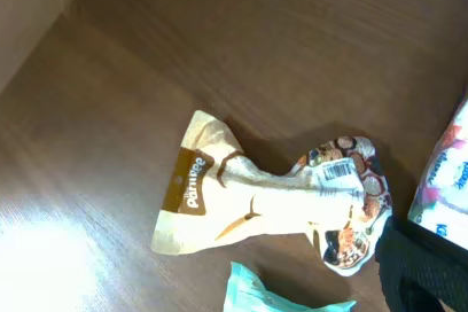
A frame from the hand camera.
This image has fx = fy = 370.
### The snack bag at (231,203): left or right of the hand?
right

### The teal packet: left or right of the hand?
right

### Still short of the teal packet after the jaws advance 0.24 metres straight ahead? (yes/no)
no

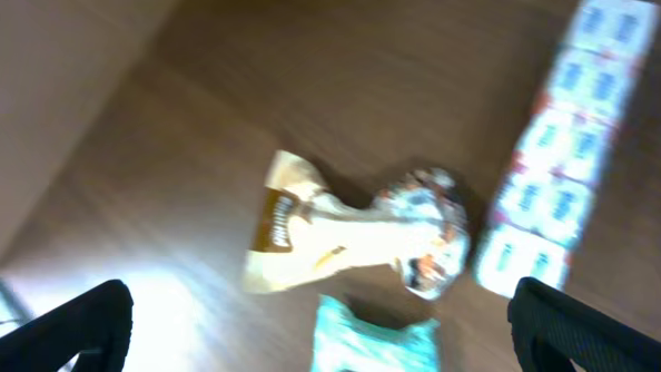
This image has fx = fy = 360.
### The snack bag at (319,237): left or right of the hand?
left

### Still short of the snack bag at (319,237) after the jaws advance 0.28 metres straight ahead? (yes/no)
no

